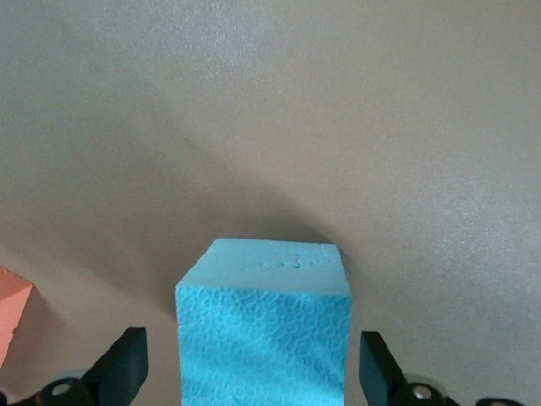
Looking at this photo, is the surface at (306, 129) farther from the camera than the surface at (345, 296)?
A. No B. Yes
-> B. Yes
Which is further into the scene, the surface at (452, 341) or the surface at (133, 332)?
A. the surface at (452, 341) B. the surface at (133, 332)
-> A. the surface at (452, 341)
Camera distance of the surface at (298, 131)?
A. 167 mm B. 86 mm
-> A. 167 mm
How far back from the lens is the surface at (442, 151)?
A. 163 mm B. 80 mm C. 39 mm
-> A. 163 mm
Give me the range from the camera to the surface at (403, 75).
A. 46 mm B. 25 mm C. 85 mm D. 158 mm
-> D. 158 mm
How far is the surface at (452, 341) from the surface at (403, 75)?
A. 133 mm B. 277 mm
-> A. 133 mm
